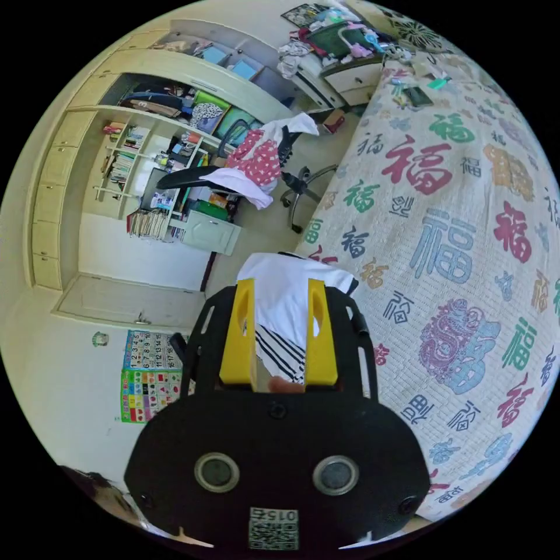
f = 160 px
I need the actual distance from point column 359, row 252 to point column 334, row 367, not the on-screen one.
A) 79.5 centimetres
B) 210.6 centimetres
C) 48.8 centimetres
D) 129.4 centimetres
C
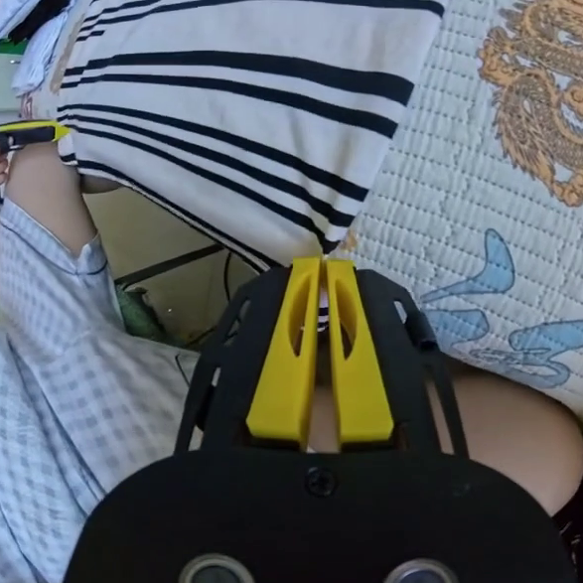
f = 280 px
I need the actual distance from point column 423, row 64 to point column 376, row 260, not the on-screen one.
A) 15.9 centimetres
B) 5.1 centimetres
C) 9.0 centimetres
A
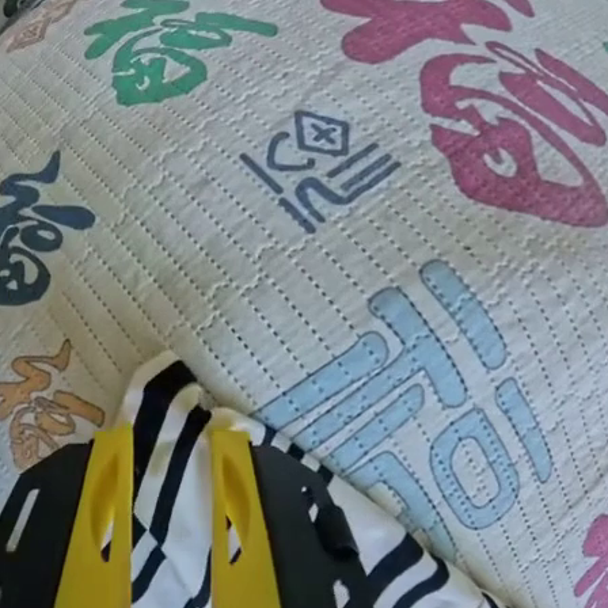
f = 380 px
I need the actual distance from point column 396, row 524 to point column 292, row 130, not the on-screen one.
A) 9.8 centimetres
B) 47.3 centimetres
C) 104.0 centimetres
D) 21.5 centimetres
D
